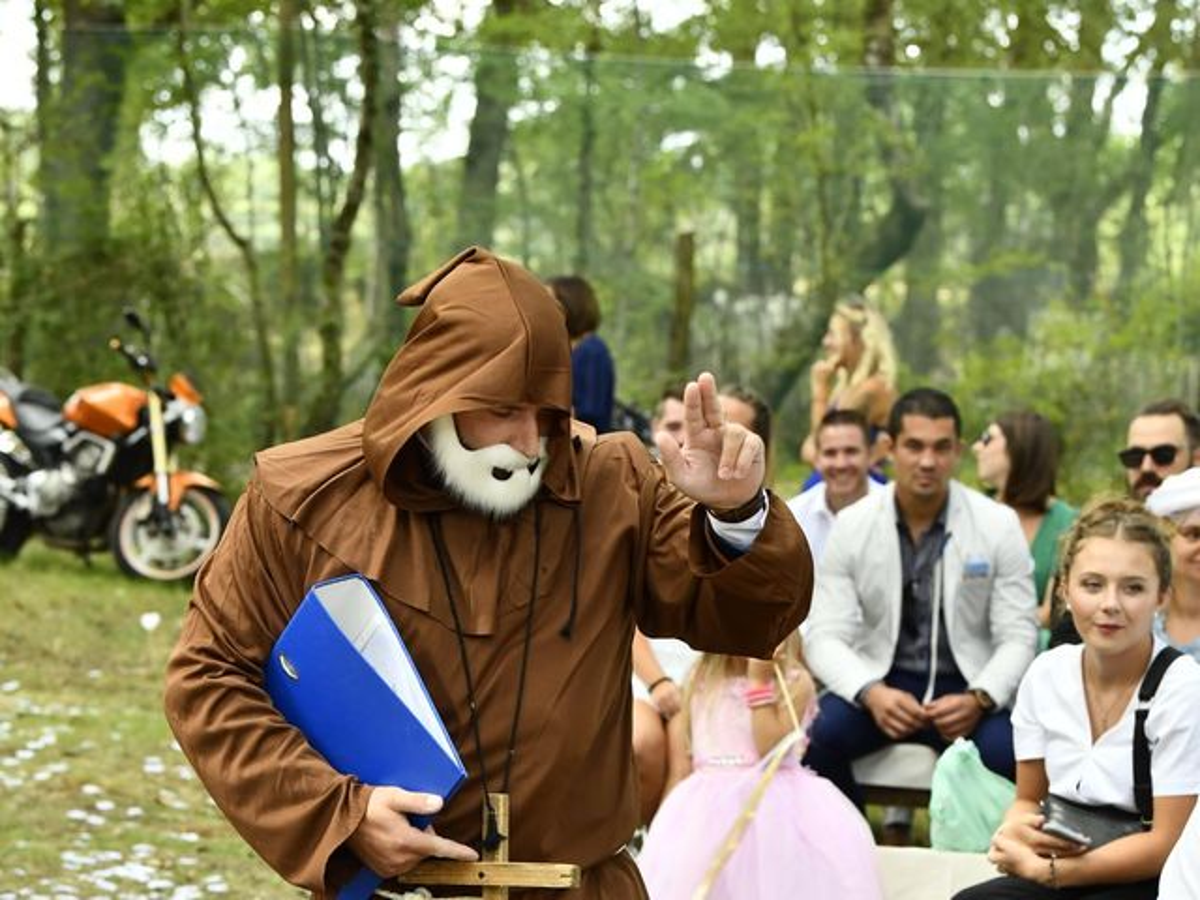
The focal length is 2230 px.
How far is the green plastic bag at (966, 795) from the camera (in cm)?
609.4
